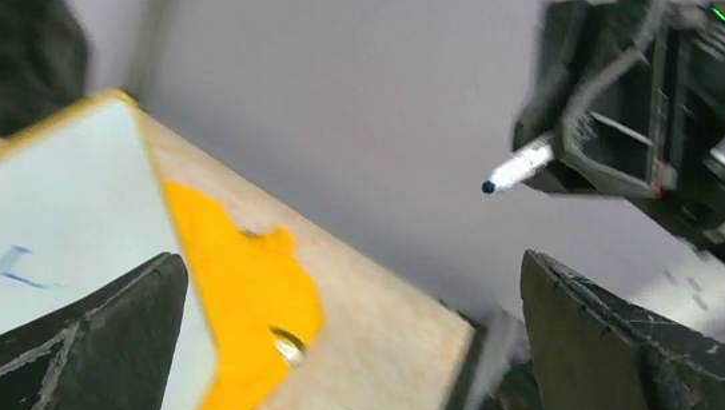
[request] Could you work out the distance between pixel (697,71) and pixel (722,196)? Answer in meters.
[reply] I'd say 0.096 meters.
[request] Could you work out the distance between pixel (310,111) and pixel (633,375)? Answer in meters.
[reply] I'd say 0.858 meters.
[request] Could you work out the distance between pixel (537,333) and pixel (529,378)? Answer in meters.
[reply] I'd say 0.465 meters.
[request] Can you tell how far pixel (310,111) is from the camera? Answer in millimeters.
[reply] It's about 920 millimeters away.
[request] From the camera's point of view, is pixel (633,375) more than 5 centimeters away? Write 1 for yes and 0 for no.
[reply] 1
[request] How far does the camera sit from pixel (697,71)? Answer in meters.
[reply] 0.328 meters from the camera.
